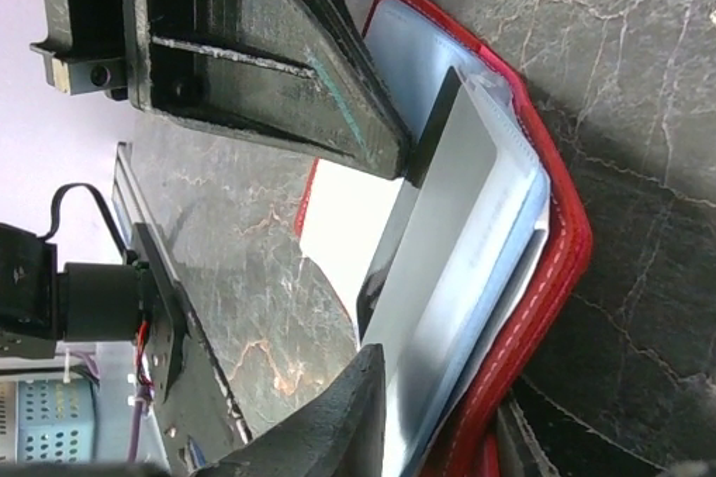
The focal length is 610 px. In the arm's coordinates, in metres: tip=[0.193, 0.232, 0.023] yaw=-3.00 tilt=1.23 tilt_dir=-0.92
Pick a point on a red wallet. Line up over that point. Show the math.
Red wallet: at (460, 460)
Spot straight below the gripper: (432, 355)
Offset right in the image ≈ 0.023 m
Offset up in the image ≈ -0.020 m
Image right, in the arm's axes = (cos(yaw), sin(yaw)) = (cos(-3.00), sin(-3.00)) = (-0.990, -0.141)
Image up, in the arm's axes = (-sin(yaw), cos(yaw)) = (0.141, -0.990)
Move = offset right × image right + offset up × image up = 0.023 × (-0.990, -0.141) + (-0.020) × (0.141, -0.990) = (-0.026, 0.017) m
Target = tip + move = (0.193, 0.232) + (-0.026, 0.017) = (0.167, 0.249) m
Distance to move = √((-0.026)² + 0.017²) = 0.031 m
Lined up before the move (within 0.02 m)? 0.031 ≥ 0.02, so no
